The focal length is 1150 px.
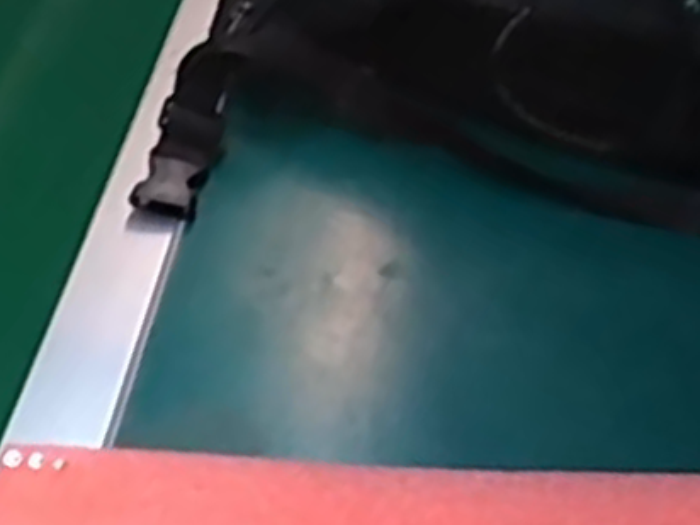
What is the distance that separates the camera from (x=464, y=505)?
0.427 m

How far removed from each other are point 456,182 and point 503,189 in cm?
2.4

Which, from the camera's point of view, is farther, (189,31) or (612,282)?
(189,31)

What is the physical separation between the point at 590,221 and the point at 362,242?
0.115 meters

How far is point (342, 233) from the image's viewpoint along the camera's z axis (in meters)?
0.538

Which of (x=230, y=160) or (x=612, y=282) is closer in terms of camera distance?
(x=612, y=282)

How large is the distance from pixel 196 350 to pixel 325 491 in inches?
3.93

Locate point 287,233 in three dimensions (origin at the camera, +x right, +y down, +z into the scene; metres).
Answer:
(-0.029, -0.014, 0.543)

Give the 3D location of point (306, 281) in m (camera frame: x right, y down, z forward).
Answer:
(-0.019, 0.008, 0.517)

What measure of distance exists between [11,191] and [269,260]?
605 millimetres

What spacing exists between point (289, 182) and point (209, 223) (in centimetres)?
4.8

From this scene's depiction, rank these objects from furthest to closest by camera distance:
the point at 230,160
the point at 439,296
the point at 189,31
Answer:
the point at 189,31, the point at 230,160, the point at 439,296

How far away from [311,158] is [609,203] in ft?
0.496

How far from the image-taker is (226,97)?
0.591m

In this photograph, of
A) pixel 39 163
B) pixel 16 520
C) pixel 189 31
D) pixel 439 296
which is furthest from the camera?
pixel 39 163

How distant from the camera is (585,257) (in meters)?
0.549

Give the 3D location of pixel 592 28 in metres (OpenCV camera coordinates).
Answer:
(0.114, -0.111, 0.538)

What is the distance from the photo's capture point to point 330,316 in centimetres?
50.9

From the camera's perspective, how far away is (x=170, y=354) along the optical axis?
0.495 m

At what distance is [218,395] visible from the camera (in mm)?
484

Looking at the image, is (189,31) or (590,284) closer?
(590,284)

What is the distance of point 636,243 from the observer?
552mm

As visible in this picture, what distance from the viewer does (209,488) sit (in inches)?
16.75
